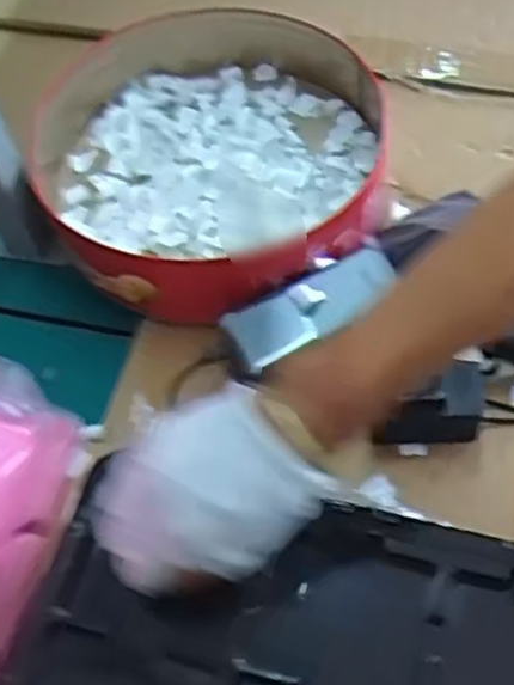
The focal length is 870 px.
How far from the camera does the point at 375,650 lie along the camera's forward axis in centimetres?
63.1

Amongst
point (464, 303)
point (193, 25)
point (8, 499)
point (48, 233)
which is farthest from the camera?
point (193, 25)

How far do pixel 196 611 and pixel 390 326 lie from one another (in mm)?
238

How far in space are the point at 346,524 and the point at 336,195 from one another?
283 millimetres

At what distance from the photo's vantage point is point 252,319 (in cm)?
61.6

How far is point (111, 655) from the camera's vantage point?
51.5cm

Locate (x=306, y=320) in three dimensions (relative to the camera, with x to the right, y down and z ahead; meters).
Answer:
(0.035, -0.015, 0.609)

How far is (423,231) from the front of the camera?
0.637m

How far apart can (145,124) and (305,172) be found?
15.7 centimetres

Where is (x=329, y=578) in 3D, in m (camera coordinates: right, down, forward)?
(0.053, 0.169, 0.640)

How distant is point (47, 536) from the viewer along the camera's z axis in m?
0.602

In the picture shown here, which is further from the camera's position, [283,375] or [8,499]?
[8,499]

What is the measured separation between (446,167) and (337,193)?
105 millimetres

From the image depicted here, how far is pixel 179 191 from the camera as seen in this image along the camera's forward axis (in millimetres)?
715

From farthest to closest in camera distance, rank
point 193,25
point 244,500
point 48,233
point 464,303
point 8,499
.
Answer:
point 193,25, point 48,233, point 8,499, point 244,500, point 464,303

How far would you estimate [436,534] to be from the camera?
515mm

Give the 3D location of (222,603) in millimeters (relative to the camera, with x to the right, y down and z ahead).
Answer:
(-20, 160, 554)

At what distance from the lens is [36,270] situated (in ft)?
2.376

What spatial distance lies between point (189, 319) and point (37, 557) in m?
0.195

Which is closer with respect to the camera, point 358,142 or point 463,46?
point 358,142

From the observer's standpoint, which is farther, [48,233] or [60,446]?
[48,233]

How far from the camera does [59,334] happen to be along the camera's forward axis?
0.694 m

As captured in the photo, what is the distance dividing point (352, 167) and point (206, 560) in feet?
1.254
